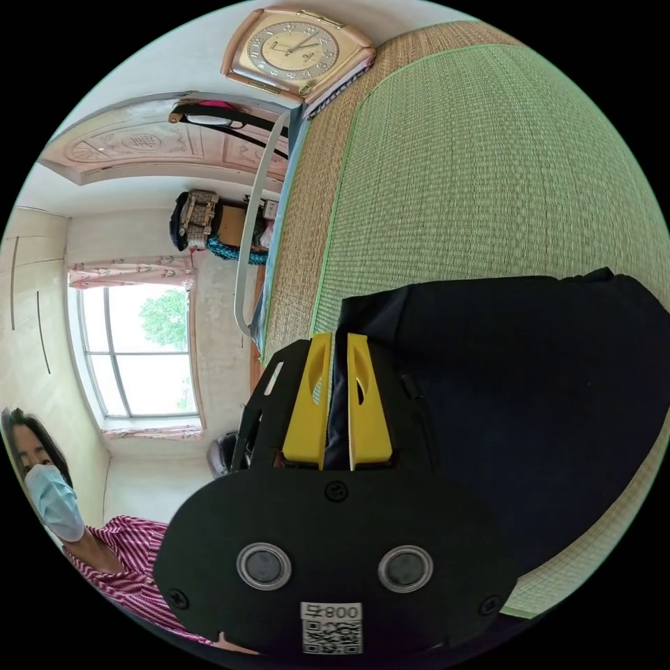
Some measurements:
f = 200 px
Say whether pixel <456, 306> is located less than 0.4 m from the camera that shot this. yes
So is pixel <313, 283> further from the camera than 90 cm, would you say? no
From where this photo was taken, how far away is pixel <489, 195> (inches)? about 5.1 in
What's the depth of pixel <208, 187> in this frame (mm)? about 1239 mm
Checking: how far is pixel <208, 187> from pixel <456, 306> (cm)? about 220.4 cm
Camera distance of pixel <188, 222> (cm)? about 131.0 cm
